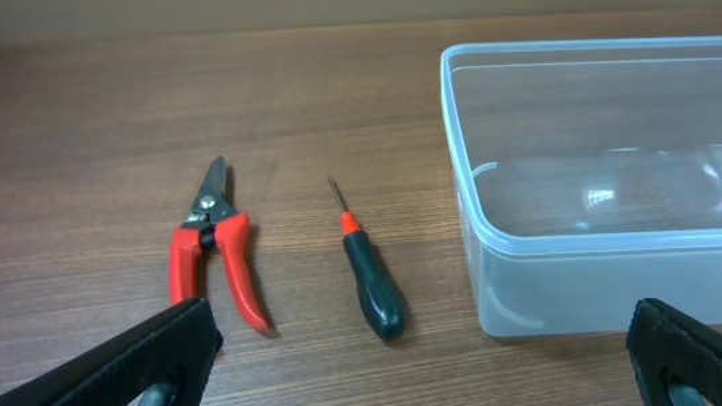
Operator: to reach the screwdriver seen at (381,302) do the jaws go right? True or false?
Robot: False
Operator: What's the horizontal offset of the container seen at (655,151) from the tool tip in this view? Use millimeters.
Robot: 198 right
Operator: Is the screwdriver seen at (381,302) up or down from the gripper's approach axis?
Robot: down
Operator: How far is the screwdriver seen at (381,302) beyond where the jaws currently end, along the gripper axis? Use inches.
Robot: 4.6
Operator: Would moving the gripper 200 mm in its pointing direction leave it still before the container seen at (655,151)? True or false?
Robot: True
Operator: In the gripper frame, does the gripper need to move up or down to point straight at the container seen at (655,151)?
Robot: down
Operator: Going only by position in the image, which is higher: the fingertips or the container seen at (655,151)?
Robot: The container seen at (655,151)
